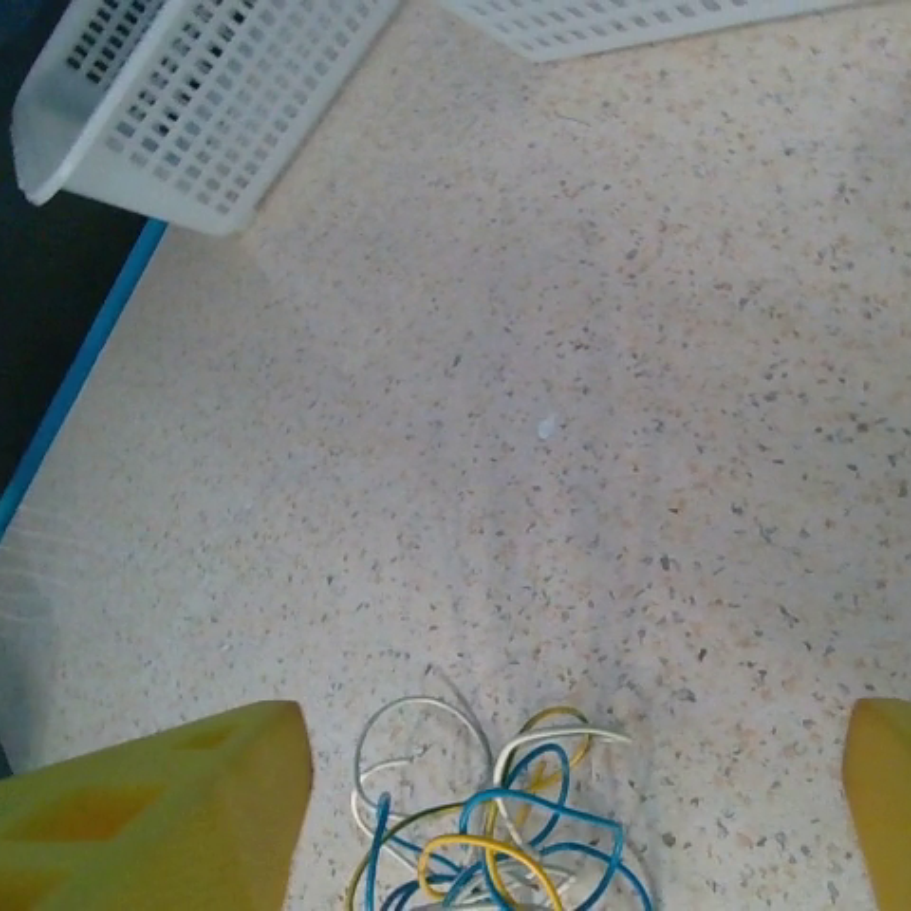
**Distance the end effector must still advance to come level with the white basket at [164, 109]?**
Around 37.1 cm to go.

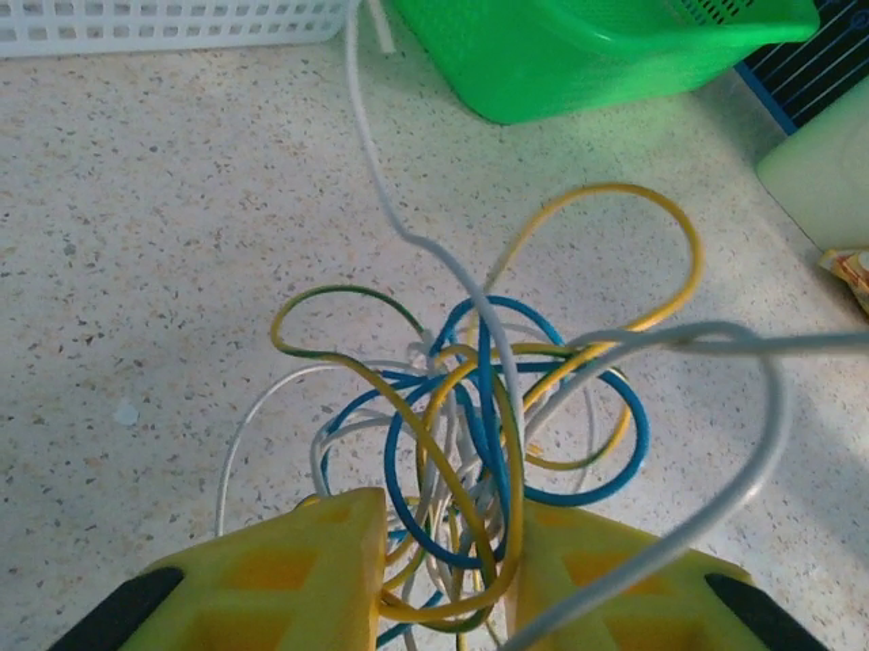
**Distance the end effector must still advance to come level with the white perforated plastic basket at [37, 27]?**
Around 17.3 cm to go.

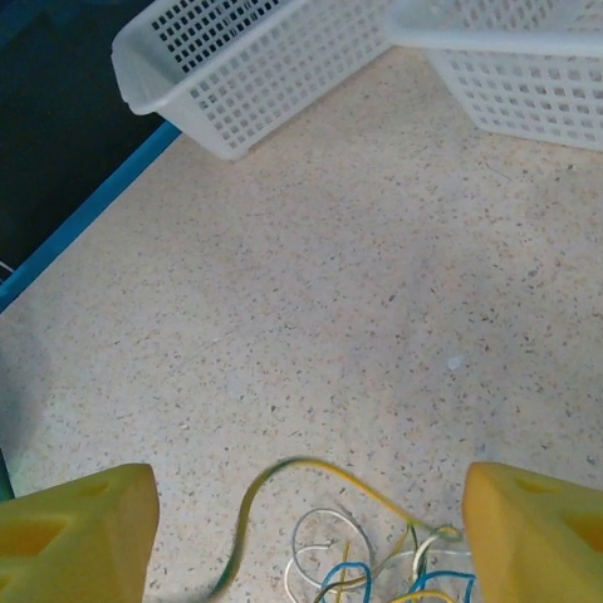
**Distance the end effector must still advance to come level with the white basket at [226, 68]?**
Around 38.5 cm to go.

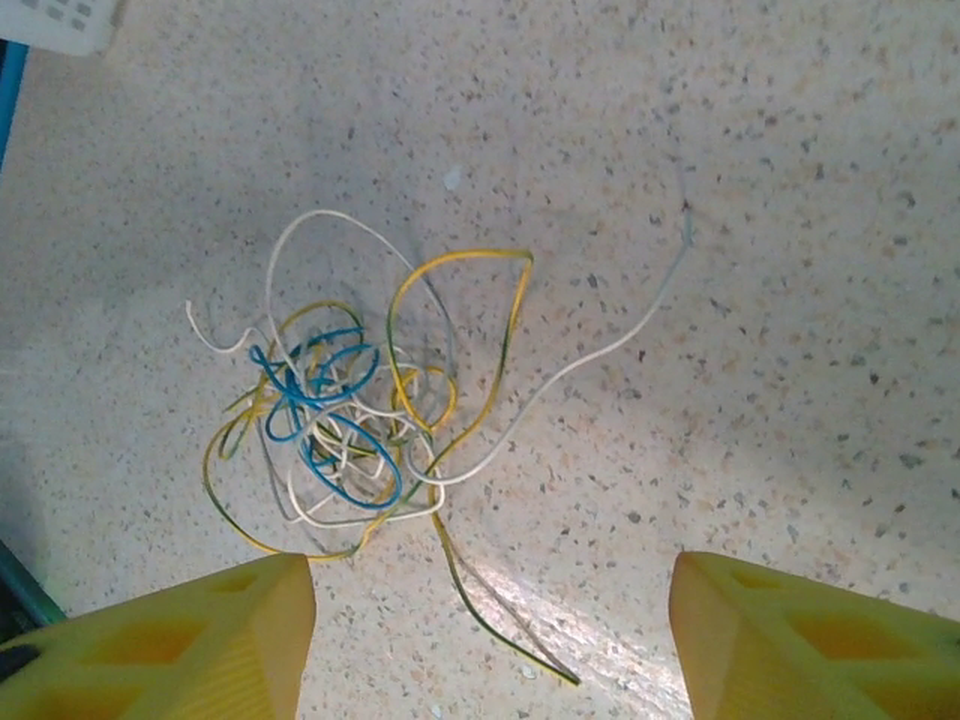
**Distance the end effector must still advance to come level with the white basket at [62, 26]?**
Around 34.3 cm to go.

